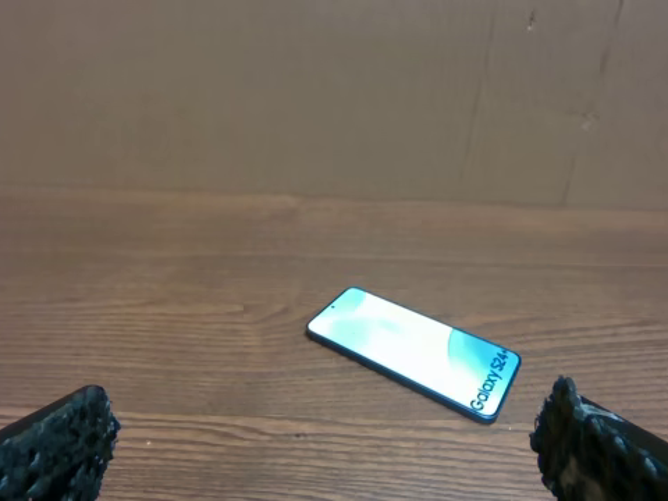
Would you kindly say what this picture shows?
The picture shows a phone lying on a wood-grain surface in front of a plain brown panel, with two dark gripper fingers at the lower corners.
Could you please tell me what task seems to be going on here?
Possibly picking up a phone
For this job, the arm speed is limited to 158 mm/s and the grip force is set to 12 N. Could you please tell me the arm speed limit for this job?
The arm speed limit is 158 mm/s.
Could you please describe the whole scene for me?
A phone with a lit-looking, pale blue and white screen marked "Galaxy S24+" lies on a brown wood-grain surface. Behind it is a plain brownish upright panel with a few faint creases. Two dark, textured gripper fingers reach in from the lower left and lower right corners.
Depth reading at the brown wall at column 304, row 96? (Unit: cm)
57.3
